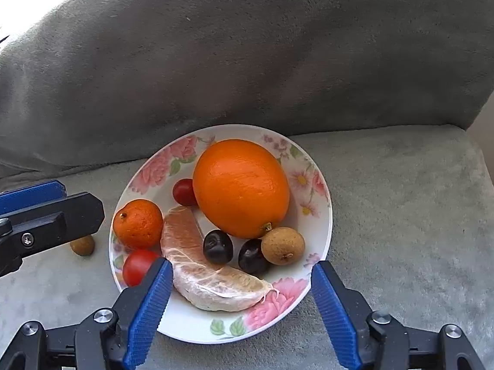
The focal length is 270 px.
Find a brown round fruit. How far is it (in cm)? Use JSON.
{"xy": [282, 243], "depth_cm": 16.0}
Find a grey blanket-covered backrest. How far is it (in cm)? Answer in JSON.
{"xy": [289, 29], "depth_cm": 15.3}
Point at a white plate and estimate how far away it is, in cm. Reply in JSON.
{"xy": [308, 214], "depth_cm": 18.4}
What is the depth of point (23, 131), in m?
0.221
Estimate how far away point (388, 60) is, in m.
0.159
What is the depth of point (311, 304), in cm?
17.3
